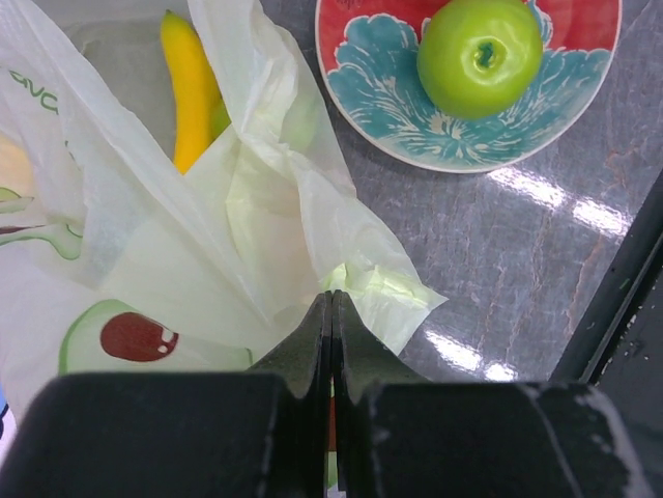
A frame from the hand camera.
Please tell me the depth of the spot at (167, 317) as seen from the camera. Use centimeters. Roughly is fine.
approximately 22 cm

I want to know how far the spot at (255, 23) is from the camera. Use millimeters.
approximately 204 mm

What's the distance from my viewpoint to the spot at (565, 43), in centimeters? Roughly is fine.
approximately 30 cm

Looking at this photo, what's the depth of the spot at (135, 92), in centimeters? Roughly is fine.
approximately 34 cm

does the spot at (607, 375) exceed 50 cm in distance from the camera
nope

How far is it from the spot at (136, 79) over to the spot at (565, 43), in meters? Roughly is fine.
approximately 0.34 m

